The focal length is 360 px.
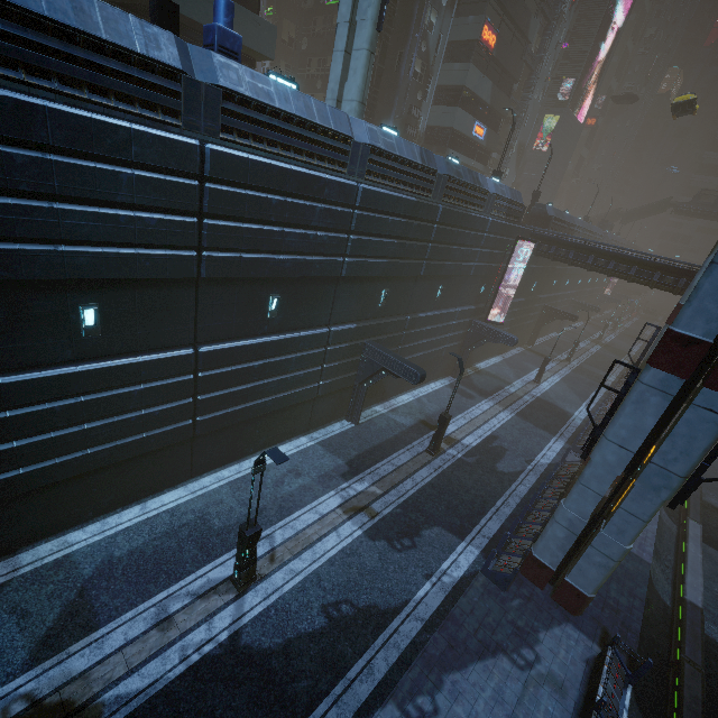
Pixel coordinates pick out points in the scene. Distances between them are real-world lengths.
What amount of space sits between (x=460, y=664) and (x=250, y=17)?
29228 millimetres

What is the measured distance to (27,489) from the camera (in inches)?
392

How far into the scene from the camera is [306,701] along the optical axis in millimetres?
9070

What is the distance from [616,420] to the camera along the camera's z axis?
426 inches

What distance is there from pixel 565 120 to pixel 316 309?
178 feet

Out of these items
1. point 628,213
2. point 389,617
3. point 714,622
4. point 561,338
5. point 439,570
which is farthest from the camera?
point 628,213

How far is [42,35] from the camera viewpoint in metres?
6.98

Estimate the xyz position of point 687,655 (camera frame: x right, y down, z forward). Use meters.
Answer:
(11.62, 10.51, 12.71)

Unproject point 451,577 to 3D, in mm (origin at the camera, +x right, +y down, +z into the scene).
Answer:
(3364, 7930, 13047)

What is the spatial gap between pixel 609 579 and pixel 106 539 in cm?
1877

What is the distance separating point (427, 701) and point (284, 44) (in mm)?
48288

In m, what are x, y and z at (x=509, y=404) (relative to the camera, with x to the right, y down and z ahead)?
(11.28, 3.40, 26.83)

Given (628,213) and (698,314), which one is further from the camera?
(628,213)

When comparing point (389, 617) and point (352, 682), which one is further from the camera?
point (389, 617)

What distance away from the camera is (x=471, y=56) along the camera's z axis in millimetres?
29016

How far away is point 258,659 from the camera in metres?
9.64

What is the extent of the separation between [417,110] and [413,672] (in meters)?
34.1

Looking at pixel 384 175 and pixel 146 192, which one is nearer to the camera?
pixel 146 192

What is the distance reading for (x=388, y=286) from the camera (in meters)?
18.1

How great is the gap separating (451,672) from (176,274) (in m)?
13.9

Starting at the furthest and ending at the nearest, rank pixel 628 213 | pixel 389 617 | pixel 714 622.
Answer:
pixel 628 213 → pixel 714 622 → pixel 389 617

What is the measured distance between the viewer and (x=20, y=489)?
9836 millimetres

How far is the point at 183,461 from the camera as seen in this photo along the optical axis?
13.7 metres
